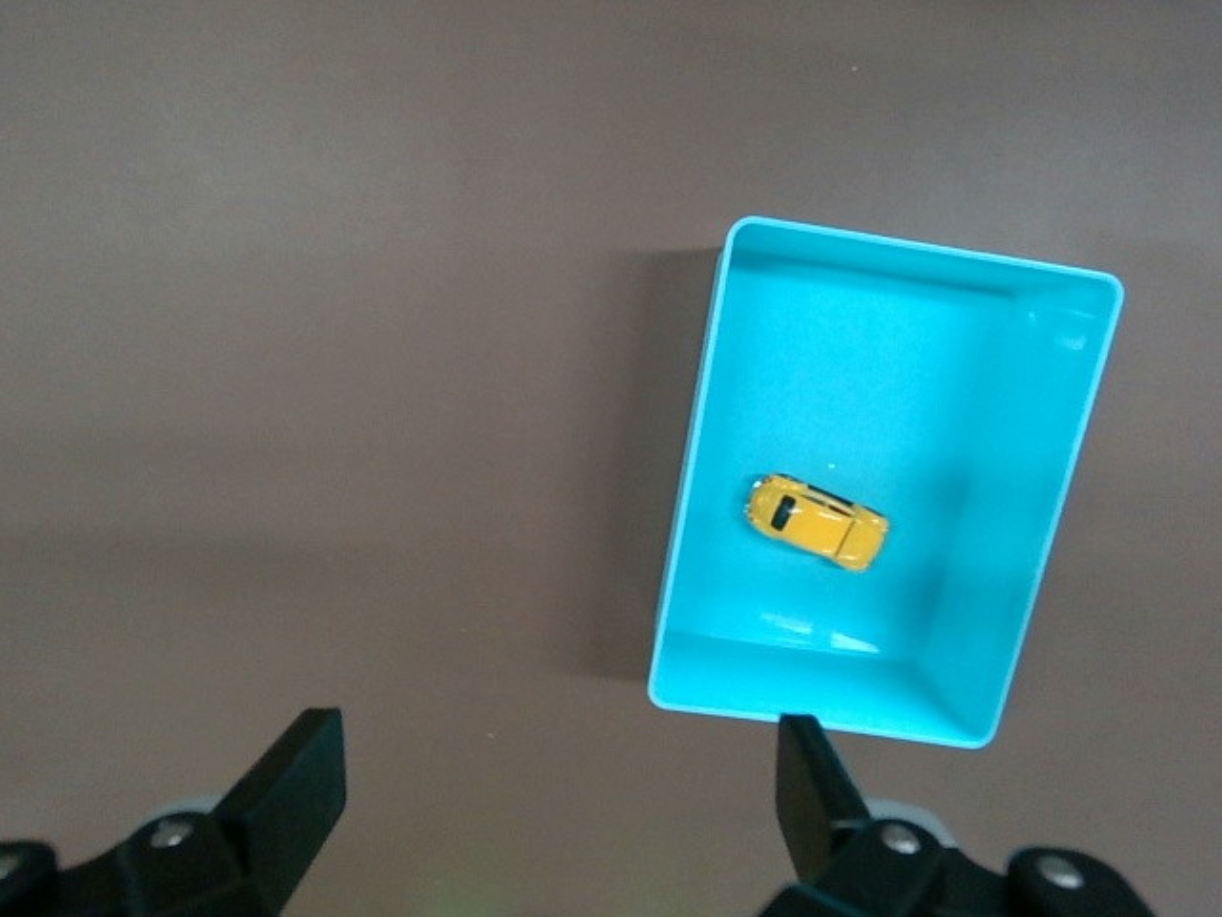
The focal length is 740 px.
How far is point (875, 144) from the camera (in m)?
0.516
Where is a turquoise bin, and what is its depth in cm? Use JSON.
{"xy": [917, 253], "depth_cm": 44.8}
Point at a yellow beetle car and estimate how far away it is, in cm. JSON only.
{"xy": [818, 522], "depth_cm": 53.9}
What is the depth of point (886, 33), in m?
0.502
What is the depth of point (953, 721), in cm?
50.7
